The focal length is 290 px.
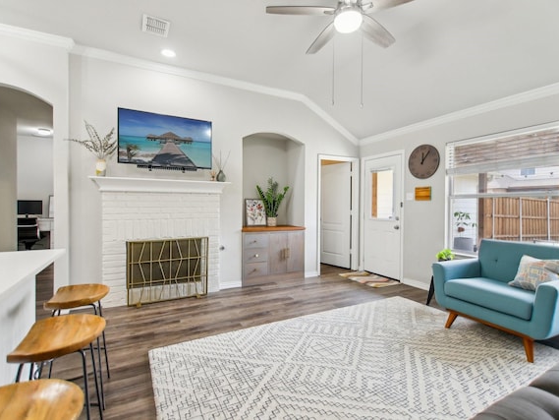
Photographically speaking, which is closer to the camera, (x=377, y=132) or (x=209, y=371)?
(x=209, y=371)

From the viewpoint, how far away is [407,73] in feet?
11.6

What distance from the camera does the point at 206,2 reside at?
2670 mm

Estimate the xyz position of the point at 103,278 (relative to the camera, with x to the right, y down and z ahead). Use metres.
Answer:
(-2.09, 0.82, 3.41)

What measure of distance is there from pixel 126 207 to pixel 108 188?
0.29 m

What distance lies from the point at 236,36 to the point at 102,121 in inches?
74.5

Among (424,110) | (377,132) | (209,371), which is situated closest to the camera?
(209,371)

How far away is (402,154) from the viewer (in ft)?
15.2

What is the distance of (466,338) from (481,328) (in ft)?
1.25

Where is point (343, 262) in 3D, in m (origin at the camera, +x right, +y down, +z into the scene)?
(1.24, 1.01, 5.59)

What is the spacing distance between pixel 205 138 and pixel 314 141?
193cm

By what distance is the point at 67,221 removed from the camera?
3265 mm

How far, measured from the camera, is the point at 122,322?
3.00m

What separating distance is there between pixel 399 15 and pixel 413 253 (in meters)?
3.16

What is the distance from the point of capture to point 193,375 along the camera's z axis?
2.07 meters

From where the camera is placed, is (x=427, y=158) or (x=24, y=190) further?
(x=24, y=190)

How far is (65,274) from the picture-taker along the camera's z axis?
325cm

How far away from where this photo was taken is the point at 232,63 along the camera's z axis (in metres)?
3.75

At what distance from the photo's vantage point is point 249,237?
4.40 metres

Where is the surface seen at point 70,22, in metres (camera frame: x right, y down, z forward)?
(-2.13, -1.91, 2.93)

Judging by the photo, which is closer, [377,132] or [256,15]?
[256,15]

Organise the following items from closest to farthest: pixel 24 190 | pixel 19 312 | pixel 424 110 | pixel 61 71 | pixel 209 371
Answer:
pixel 19 312 < pixel 209 371 < pixel 61 71 < pixel 424 110 < pixel 24 190

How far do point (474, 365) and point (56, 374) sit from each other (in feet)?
10.2
